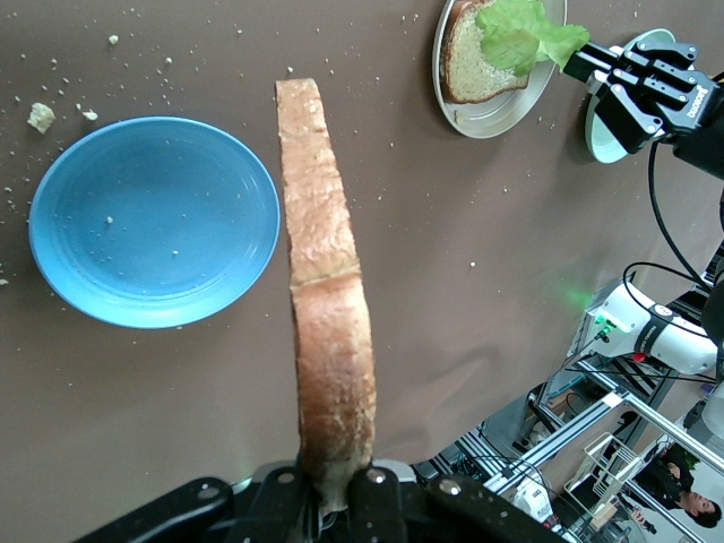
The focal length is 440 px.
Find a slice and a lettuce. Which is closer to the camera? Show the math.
Slice: pixel (333, 342), depth ≈ 9.7 cm
Lettuce: pixel (522, 39), depth ≈ 45.5 cm
Depths: 9.7 < 45.5
Closer: slice
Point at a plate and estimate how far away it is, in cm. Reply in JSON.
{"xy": [154, 215], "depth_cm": 37.9}
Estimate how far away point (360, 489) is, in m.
0.109
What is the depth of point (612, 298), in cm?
109.5
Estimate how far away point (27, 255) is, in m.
0.345
